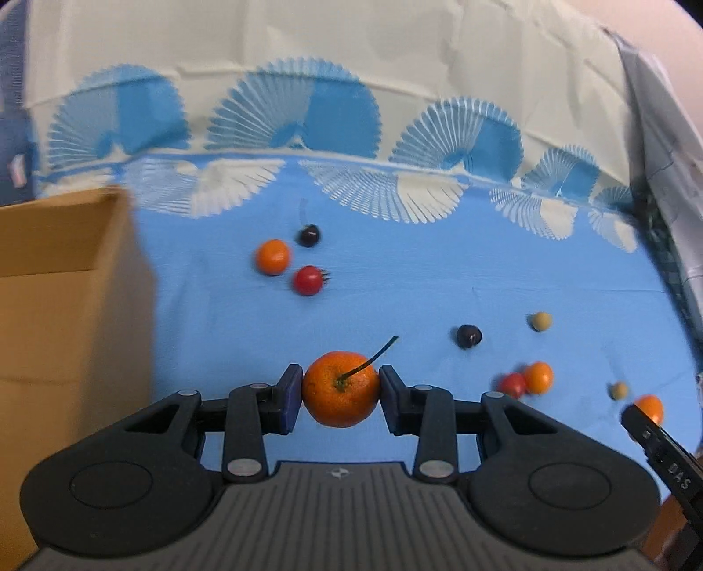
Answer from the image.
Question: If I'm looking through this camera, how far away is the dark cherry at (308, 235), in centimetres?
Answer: about 37.4 centimetres

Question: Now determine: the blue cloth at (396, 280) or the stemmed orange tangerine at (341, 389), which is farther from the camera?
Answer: the blue cloth

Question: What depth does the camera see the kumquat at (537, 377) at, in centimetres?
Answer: about 30.2 centimetres

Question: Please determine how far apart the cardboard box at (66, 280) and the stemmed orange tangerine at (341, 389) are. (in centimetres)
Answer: about 33.5 centimetres

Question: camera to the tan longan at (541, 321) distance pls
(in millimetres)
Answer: about 360 millimetres

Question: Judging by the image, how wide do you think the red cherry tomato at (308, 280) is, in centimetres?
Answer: about 3.3 centimetres

